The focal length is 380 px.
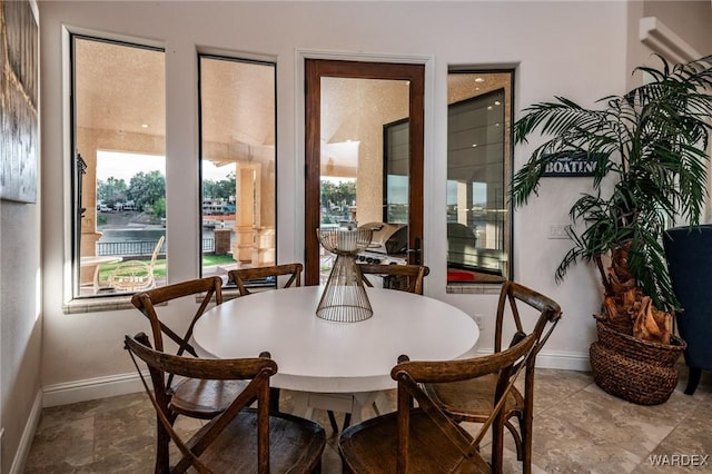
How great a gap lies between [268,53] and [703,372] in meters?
4.09

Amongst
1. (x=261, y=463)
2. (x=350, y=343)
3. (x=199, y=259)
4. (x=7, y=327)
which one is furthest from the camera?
(x=199, y=259)

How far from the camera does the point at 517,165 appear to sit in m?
3.02

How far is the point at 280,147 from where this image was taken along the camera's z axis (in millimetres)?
2826

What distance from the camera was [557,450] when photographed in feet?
6.50

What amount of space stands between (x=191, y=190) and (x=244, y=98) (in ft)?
2.74

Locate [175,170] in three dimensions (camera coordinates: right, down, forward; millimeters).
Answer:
(-1243, -455, 2594)

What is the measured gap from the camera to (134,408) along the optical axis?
237cm

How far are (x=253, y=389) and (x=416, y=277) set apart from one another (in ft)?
5.20

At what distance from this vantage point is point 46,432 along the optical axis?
2.11m

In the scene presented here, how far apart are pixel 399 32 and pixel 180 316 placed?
2.66 meters

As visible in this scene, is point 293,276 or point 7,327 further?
point 293,276

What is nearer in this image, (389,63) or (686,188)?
(686,188)

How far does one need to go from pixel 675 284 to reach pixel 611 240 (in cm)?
57

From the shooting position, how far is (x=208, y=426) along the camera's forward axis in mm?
1073

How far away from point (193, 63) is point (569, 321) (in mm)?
3418

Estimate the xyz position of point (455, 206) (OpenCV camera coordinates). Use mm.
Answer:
(840, -258, 3182)

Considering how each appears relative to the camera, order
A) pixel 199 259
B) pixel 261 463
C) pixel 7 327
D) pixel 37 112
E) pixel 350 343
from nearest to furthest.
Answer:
pixel 261 463 → pixel 350 343 → pixel 7 327 → pixel 37 112 → pixel 199 259

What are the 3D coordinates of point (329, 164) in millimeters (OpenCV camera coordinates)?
(-205, -571, 2953)

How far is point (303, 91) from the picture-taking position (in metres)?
2.84

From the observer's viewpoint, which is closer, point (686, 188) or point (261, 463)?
point (261, 463)

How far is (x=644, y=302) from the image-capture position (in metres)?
2.46

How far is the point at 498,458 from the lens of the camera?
4.24 feet
